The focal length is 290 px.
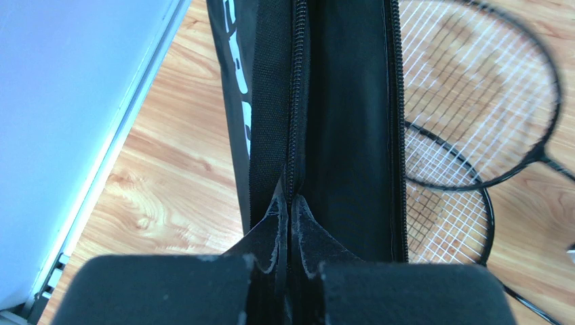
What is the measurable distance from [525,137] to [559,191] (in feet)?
0.23

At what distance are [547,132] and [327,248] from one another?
1.295 ft

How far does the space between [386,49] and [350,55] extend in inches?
0.79

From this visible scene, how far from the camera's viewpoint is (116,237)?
1.137ft

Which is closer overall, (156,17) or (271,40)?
(271,40)

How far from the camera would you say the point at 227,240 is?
0.34 meters

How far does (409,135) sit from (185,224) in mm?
285

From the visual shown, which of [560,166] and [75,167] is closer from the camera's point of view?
[560,166]

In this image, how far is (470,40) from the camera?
0.36 metres

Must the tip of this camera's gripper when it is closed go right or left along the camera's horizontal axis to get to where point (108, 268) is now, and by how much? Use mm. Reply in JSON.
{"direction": "left", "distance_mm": 19}

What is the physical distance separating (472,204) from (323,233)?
0.992ft

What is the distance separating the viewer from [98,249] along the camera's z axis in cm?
34.5

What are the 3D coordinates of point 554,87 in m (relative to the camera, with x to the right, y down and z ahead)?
(0.316, -0.094, 0.350)

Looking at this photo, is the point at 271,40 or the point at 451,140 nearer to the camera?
the point at 271,40

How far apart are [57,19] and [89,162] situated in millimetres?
167

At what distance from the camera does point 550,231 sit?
32.4cm

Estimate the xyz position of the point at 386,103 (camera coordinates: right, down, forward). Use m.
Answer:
(0.044, -0.029, 0.137)

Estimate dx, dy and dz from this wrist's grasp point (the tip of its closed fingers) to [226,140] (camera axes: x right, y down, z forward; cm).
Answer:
(-8.0, -4.8, 21.0)

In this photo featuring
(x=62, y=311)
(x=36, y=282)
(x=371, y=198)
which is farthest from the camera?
(x=36, y=282)

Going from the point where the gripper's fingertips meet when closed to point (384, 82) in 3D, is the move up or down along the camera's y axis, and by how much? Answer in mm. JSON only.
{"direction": "up", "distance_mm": 56}

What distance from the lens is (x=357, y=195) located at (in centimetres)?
15.5

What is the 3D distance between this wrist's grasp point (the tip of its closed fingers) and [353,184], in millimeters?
35

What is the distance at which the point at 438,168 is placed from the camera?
0.33 meters

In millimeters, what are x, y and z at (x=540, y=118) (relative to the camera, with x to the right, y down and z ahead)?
(295, -56, 345)

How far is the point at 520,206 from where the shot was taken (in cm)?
33.0

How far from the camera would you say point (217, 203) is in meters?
0.35

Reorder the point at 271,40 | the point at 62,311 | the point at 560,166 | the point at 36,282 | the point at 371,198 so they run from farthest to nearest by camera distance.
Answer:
1. the point at 36,282
2. the point at 560,166
3. the point at 371,198
4. the point at 271,40
5. the point at 62,311
